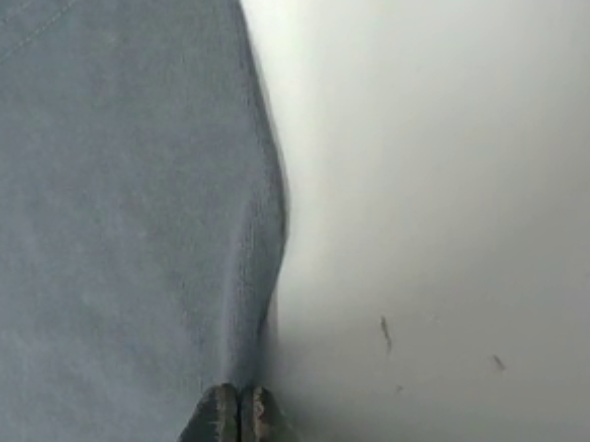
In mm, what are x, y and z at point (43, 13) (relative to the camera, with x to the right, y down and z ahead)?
(-62, -53, 196)

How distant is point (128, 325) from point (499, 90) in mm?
96

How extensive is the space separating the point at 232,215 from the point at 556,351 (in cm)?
7.2

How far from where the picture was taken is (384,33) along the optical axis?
0.149 meters

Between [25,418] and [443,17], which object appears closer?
[443,17]

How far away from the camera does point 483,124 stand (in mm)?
138

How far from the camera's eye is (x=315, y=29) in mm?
157

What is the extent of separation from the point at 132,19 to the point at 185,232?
5.1 cm

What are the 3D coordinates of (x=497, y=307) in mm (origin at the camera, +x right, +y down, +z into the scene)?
(36, 14, 136)

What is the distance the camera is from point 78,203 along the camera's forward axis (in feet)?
0.618

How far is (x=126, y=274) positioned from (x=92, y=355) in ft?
0.075

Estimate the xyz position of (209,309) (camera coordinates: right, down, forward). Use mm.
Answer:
(-18, 18, 170)

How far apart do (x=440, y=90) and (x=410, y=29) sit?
0.013 metres

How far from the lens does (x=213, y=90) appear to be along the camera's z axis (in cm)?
16.9

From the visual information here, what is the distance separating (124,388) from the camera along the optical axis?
180 mm

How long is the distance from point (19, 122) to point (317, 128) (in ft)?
0.285

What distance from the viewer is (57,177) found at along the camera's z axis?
193 millimetres

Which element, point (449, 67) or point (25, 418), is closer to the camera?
point (449, 67)

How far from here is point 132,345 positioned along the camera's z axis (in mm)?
179

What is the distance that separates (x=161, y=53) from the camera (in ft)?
0.581
